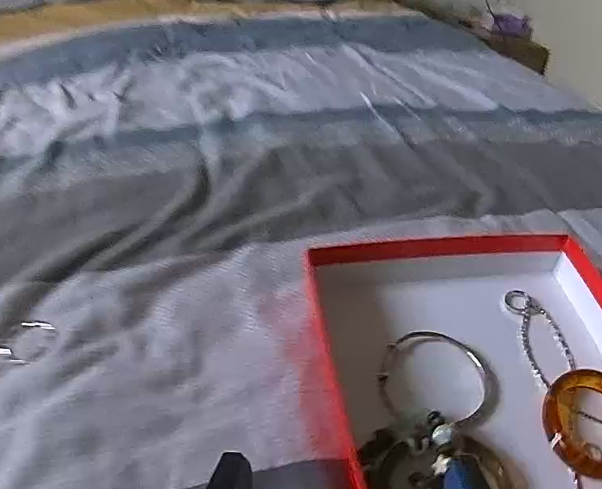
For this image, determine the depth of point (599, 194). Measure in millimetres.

474

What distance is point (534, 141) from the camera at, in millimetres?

574

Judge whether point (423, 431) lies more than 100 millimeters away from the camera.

yes

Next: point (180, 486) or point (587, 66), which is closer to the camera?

point (180, 486)

